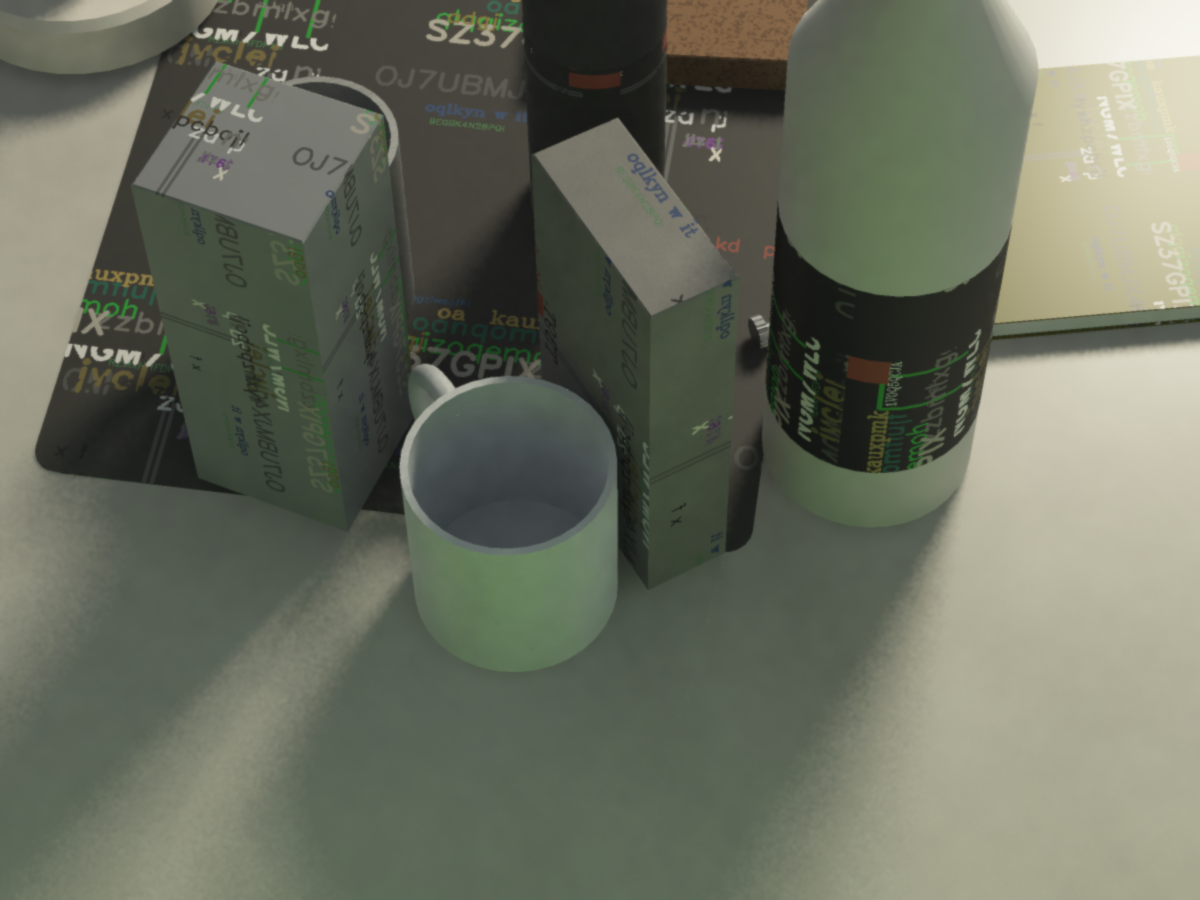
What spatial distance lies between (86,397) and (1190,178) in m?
0.495

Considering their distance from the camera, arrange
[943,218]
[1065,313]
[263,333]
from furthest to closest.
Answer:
1. [1065,313]
2. [263,333]
3. [943,218]

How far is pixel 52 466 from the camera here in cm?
115.2

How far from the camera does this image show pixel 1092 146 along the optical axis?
4.043 ft

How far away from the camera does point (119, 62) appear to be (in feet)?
4.174

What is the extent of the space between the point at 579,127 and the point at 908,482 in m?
0.204

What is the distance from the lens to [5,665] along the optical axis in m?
1.099

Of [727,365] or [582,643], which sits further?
[582,643]

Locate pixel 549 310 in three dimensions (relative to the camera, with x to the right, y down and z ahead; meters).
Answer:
(-0.020, -0.055, 1.072)

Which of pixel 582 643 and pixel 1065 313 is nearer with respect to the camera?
pixel 582 643

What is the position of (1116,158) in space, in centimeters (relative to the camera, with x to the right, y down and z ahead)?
(23.1, -13.0, 122.8)

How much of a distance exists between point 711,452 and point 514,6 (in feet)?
1.092

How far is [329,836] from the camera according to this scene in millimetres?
1054

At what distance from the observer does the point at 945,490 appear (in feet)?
3.709

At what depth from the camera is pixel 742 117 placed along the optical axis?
1.259m

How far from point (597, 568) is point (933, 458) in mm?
146

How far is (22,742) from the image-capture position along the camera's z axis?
1079 millimetres
